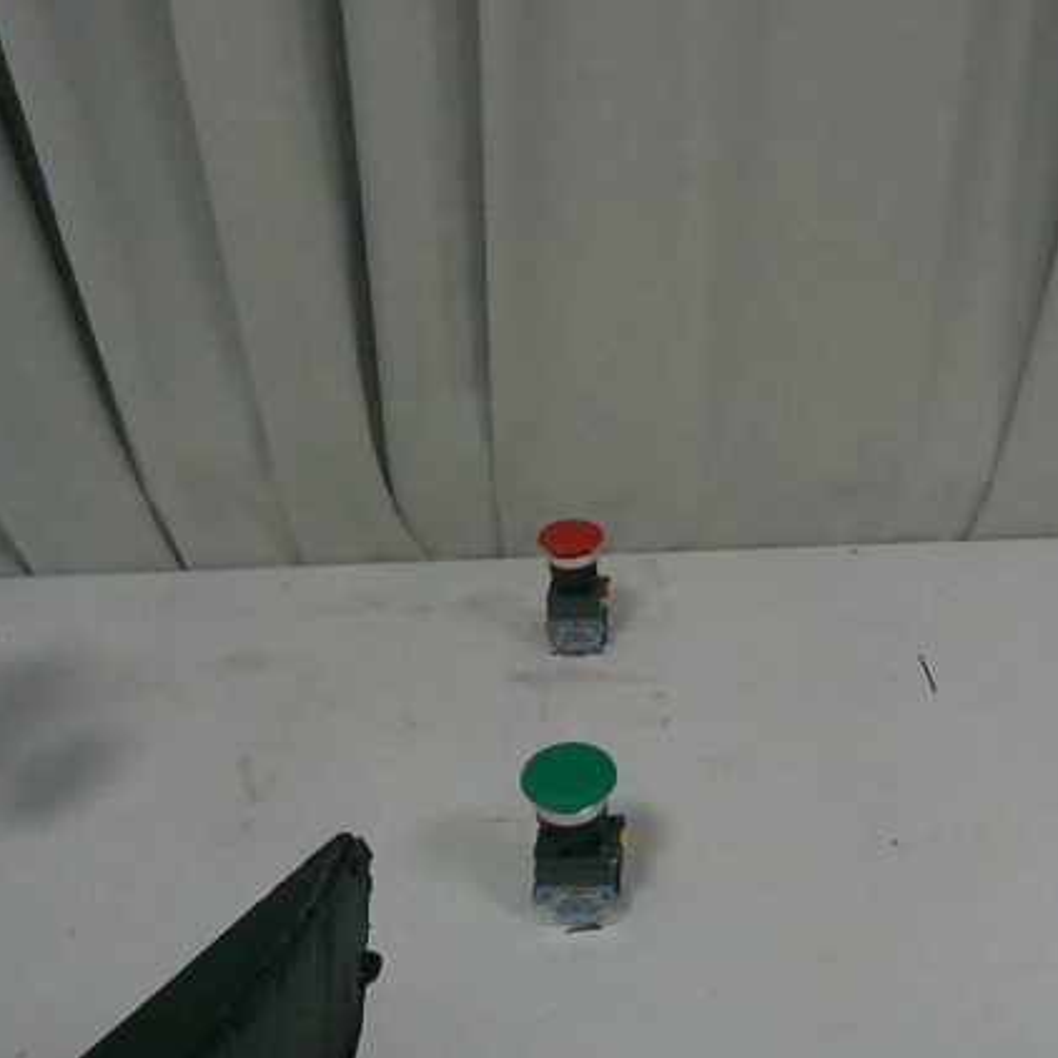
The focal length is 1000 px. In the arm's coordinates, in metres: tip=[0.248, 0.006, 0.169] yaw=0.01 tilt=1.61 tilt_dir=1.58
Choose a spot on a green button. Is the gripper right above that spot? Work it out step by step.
Green button: at (570, 778)
Spot straight below the gripper: below the image
Error right in the image ~ -0.049 m
Error up in the image ~ 0.238 m
Image right, in the arm's axes = (cos(yaw), sin(yaw)) = (cos(0.01), sin(0.01)) = (1.000, 0.010)
Image up, in the arm's axes = (-sin(yaw), cos(yaw)) = (-0.010, 1.000)
Move = error right * image right + error up * image up = -0.049 * (1.000, 0.010) + 0.238 * (-0.010, 1.000) = (-0.051, 0.238) m
Target = tip + move = (0.248, 0.006) + (-0.051, 0.238) = (0.197, 0.244) m
Distance to move = sqrt((-0.051)**2 + 0.238**2) = 0.243 m
Lined up (within 0.02 m)? 0.243 >= 0.02, so no
